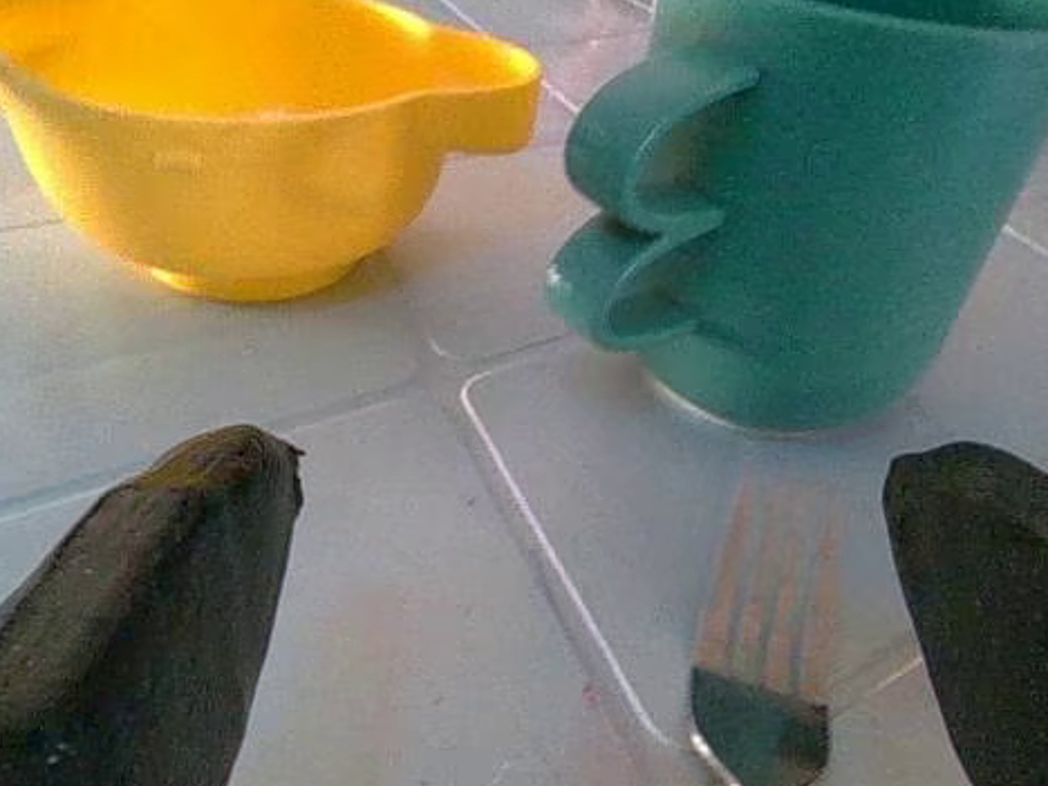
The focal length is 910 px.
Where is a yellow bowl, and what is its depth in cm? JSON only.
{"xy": [238, 133], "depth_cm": 17.6}
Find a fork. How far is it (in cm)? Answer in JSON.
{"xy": [769, 616], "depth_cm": 15.9}
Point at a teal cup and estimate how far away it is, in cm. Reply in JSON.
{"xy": [805, 173], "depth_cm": 15.9}
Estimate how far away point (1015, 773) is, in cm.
7.8
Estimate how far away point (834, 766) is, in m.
0.138
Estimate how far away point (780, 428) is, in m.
0.202
